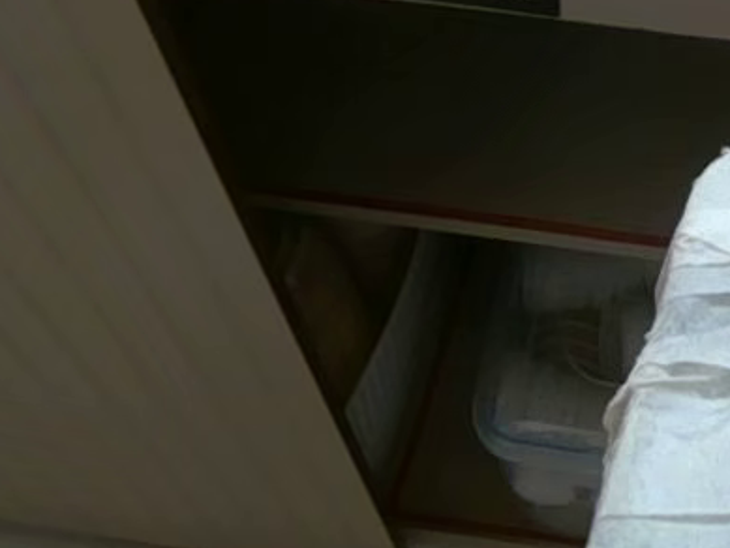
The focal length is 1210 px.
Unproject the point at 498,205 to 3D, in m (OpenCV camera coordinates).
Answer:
(0.091, -0.046, 0.832)

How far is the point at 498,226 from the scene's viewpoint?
832mm

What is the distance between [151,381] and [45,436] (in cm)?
19.5

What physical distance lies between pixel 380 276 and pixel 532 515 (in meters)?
0.274

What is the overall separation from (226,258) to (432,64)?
0.274 meters

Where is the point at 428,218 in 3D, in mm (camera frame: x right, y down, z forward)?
(46, -38, 849)

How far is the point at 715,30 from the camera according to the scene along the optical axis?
0.467m

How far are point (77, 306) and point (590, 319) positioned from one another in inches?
16.10

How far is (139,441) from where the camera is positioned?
1.011 metres

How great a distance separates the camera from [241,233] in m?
0.677

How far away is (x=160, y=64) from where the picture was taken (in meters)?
0.572

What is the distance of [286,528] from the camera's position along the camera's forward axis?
1.116m

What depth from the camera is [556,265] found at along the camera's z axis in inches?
40.78

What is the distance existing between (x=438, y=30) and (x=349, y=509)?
39.2 centimetres

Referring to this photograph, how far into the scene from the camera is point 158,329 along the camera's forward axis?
818 mm

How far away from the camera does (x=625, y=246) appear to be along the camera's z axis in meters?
0.807

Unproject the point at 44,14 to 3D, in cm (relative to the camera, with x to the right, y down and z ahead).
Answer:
(-13.0, -11.0, 56.2)
